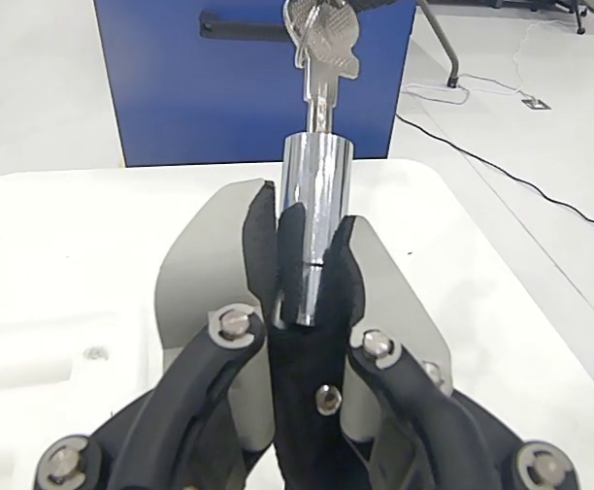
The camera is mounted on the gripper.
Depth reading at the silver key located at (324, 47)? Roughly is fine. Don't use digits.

Thirteen centimetres.

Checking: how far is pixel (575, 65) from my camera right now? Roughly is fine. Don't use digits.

Three hundred four centimetres.

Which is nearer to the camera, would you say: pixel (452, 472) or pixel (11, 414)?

Pixel (452, 472).

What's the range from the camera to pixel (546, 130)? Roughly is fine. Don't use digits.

Two hundred twenty-two centimetres.

